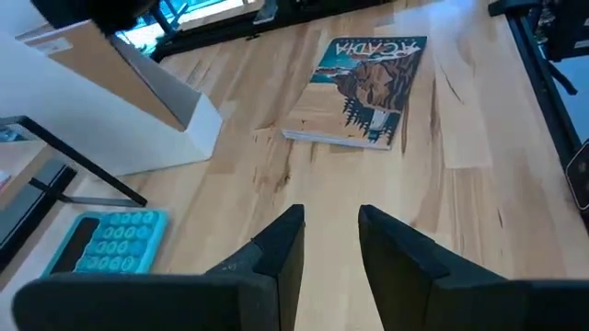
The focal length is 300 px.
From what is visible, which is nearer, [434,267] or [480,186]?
[434,267]

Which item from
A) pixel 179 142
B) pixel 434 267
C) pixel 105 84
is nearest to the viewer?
pixel 434 267

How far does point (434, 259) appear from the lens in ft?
0.210

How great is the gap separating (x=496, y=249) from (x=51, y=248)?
57.8 cm

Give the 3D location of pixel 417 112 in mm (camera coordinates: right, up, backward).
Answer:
(149, 69, -369)

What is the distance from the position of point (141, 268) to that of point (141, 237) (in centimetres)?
3.9

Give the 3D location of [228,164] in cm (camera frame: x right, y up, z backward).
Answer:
(-9.8, 0.6, -42.8)

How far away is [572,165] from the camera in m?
0.248

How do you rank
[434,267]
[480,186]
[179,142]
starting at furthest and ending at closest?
[179,142] > [480,186] > [434,267]

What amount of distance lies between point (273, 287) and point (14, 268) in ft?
1.921

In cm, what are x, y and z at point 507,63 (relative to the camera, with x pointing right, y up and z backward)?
(26.3, 13.0, -36.8)

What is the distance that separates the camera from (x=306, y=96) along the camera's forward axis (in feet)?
1.477

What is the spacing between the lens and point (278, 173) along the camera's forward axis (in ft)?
1.264

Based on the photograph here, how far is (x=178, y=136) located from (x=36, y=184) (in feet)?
0.875

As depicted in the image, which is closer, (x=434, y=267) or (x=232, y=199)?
(x=434, y=267)

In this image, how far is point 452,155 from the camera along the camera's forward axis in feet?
1.039

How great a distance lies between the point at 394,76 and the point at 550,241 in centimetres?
26.3

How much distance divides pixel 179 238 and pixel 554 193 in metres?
0.398

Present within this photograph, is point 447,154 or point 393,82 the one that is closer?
point 447,154

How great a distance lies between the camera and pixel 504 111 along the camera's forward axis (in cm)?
32.8

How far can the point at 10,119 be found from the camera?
32.0 cm

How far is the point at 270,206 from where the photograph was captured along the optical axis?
1.172 ft

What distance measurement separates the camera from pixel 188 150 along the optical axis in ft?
1.440
